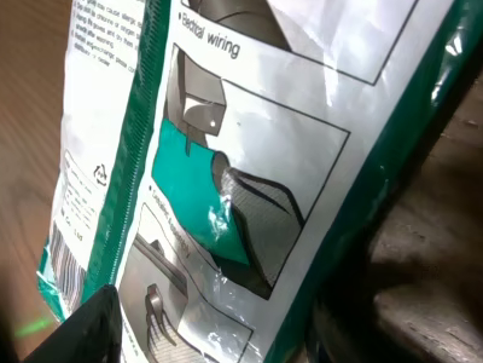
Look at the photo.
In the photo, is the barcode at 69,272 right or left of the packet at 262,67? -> left
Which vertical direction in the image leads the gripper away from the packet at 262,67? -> down
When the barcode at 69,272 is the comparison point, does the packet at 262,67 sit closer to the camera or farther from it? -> closer
